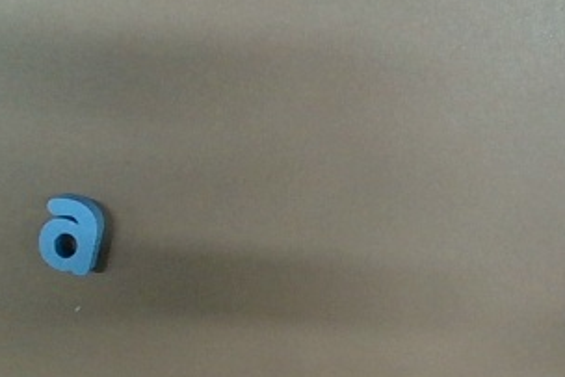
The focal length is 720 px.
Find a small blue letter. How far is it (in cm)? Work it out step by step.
Position in the image: (71, 236)
Edge pixels: (64, 269), (81, 197)
Size in pixels = sqrt((81 - 64)^2 + (269 - 197)^2) = 74 px
True size ≈ 3.3 cm
Depth = focal length * true size / size in pixels = 720 * 3.3 / 74 = 32.1 cm
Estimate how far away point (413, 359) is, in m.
0.333
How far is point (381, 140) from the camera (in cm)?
30.5
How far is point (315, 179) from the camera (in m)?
0.309
